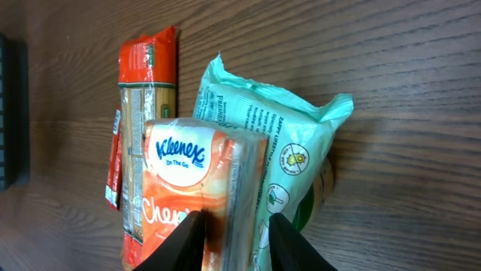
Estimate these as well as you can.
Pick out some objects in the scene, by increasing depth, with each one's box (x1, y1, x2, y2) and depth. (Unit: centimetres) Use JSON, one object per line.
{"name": "light green plastic packet", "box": [193, 55, 353, 271], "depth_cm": 9.7}
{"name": "orange Kleenex tissue pack", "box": [141, 118, 267, 270], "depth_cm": 9.7}
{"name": "red spaghetti package", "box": [118, 26, 177, 269], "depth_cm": 26.5}
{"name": "red spaghetti package", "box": [105, 106, 121, 209], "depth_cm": 36.3}
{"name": "black plastic crate", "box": [0, 34, 30, 191], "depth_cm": 52.7}

